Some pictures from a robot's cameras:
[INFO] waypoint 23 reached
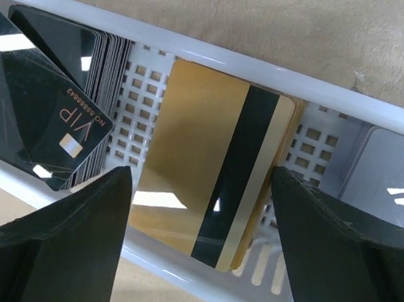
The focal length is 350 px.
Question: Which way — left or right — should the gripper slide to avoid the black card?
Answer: right

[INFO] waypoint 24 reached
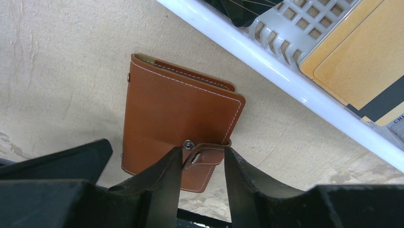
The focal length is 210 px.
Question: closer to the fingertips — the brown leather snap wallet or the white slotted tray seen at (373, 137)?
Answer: brown leather snap wallet

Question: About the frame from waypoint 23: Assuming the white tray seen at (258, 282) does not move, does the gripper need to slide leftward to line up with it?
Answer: no

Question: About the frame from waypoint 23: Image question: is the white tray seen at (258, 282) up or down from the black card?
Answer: down

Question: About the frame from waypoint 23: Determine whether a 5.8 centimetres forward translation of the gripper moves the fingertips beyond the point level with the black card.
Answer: yes

